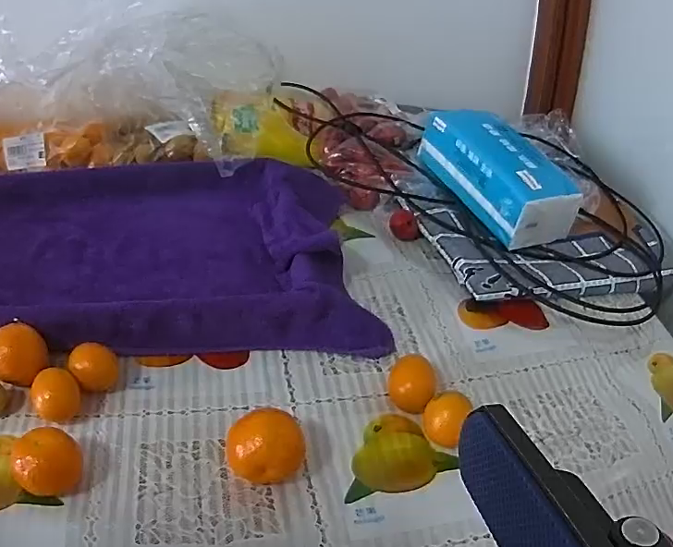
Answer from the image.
(1) What's the distance from my viewpoint to the purple towel-lined tray near [115, 251]? No need to be exact. Write numbers in words.
Solution: Four hundred fifty-nine millimetres.
(2) In this picture, how far from the camera is the spot at pixel [504, 313]? No need to be exact. Write numbers in words.
Solution: Four hundred forty-six millimetres.
(3) Which is closer: the spot at pixel [609, 103], the spot at pixel [192, 74]?
Solution: The spot at pixel [192, 74].
(4) When you look at this picture and think about how far things are from the camera, which would you say is nearer, the spot at pixel [116, 139] or the spot at pixel [350, 543]?
Solution: The spot at pixel [350, 543].
(5) Compute the depth of the spot at pixel [295, 533] in camera coordinates. No need to be exact. Write numbers in words.
Solution: Two hundred eighty-six millimetres.
